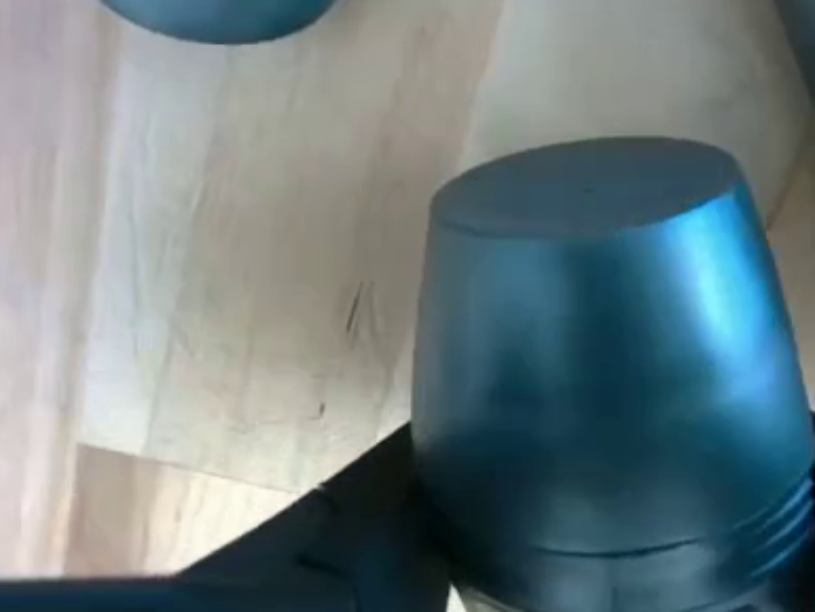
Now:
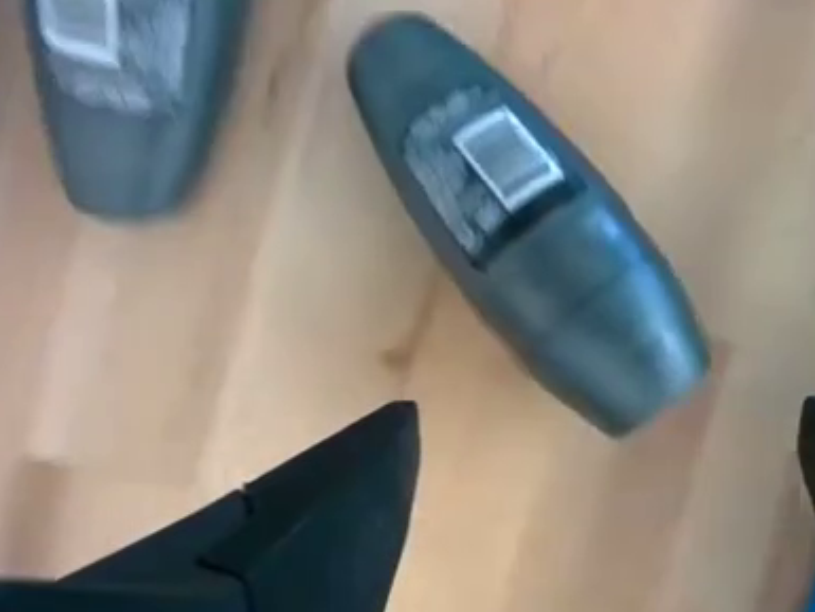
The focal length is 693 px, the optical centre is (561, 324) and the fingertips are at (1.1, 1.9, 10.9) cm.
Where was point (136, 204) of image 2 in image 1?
[239, 18]
